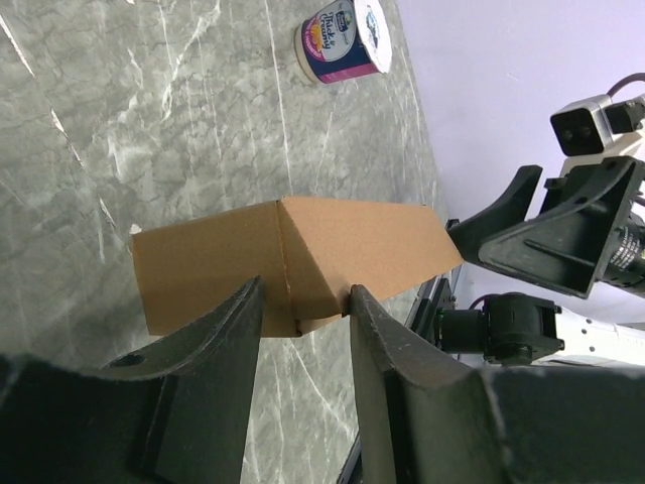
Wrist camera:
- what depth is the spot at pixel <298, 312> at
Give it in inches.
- 5.8 in
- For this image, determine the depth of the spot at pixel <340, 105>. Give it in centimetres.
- 40.2 cm
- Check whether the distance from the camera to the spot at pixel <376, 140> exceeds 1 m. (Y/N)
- N
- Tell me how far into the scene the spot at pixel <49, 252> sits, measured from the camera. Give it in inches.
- 6.3 in
